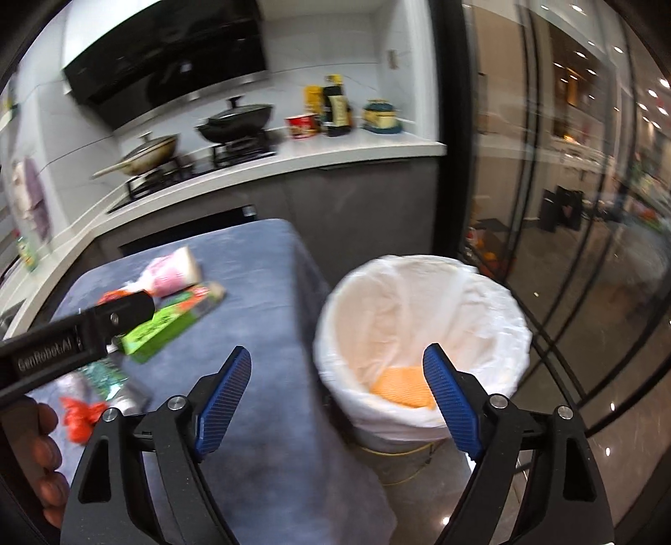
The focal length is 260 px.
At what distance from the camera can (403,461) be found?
0.723 metres

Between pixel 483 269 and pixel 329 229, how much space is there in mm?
540

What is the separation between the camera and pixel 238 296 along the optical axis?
359mm

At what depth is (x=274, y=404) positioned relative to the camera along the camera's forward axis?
234mm

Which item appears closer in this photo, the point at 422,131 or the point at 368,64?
the point at 422,131

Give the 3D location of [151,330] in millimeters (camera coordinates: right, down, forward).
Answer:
(-246, 64, 277)

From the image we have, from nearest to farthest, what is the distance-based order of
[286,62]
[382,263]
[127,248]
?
[382,263]
[127,248]
[286,62]

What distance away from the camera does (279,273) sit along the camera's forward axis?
39.3 centimetres

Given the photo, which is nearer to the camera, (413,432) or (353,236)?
(413,432)

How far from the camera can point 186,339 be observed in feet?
0.989

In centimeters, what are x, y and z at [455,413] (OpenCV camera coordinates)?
(4.3, 4.8, 7.8)

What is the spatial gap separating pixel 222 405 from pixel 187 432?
2.1 centimetres

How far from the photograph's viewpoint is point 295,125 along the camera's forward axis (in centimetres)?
95.0

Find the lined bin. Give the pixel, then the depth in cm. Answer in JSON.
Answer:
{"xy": [424, 273], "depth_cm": 38.9}

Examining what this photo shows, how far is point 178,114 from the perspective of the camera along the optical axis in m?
0.920

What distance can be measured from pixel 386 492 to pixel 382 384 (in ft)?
1.796

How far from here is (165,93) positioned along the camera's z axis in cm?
78.1

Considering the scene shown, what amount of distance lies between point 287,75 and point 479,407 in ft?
4.492
